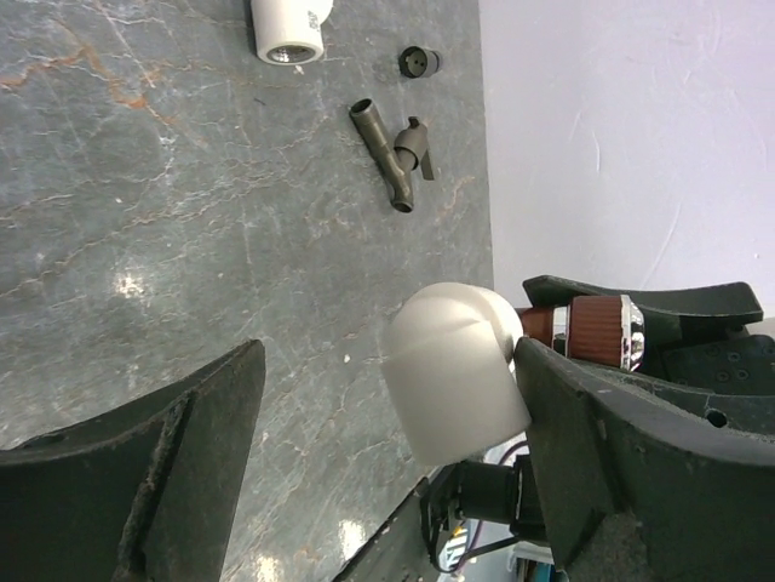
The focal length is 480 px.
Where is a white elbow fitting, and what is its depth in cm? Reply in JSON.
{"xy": [288, 39], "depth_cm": 25.6}
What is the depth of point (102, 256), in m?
0.19
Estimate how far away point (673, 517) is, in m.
0.07
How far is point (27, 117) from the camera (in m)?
0.17
